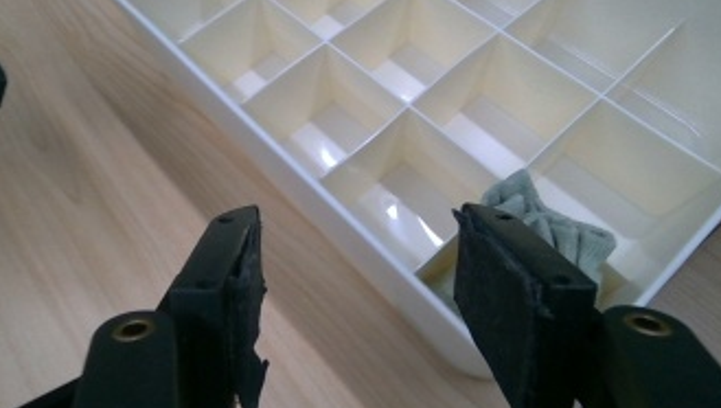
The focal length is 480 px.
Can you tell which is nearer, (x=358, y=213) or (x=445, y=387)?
(x=445, y=387)

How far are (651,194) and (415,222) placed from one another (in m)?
0.110

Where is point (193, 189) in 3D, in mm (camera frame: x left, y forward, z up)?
(94, 262, 8)

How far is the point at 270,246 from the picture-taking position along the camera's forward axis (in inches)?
9.67

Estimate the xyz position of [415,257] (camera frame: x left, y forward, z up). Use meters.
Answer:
(-0.026, 0.238, -0.026)

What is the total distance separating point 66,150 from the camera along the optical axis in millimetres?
277

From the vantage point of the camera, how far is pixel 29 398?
0.216 m

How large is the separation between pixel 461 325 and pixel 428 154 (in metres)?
0.106

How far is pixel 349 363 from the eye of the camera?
220 mm

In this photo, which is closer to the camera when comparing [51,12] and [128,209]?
[128,209]

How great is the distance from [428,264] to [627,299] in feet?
0.221

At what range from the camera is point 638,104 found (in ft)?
0.881

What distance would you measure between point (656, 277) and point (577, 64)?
166 millimetres

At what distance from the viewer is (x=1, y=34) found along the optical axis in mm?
323

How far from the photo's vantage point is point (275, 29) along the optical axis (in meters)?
0.274

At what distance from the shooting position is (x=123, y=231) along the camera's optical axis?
0.827 feet

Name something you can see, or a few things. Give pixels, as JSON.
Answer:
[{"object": "grey cloth", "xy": [557, 231]}]

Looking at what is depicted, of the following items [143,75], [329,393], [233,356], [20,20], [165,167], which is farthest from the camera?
[20,20]
